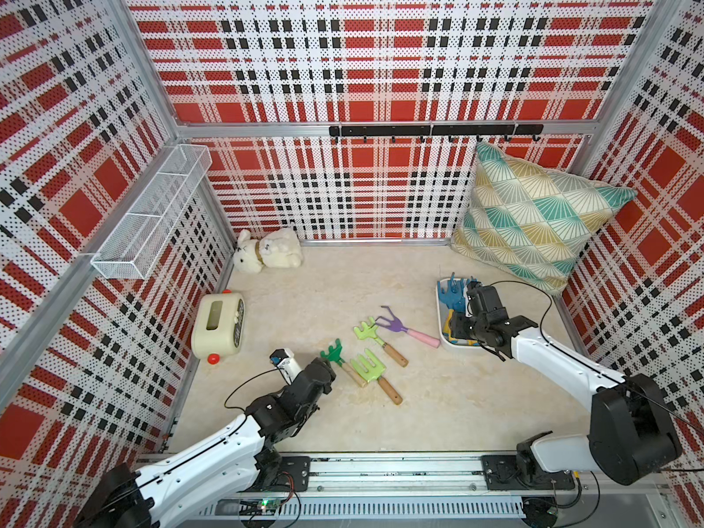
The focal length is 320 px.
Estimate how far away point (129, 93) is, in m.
0.764
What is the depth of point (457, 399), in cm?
86.8
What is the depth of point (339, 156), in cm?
100.9
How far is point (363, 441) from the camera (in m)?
0.806
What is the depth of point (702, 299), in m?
0.655
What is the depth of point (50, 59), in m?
0.575
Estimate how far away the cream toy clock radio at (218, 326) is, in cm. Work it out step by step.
True size ~ 20.7 cm
Edges: (218, 292), (218, 361)
Size in the image = 361 - 292 = 69 px
Distance = focal length * true size / size in the image = 320 * 20.7 / 69 = 96.0 cm
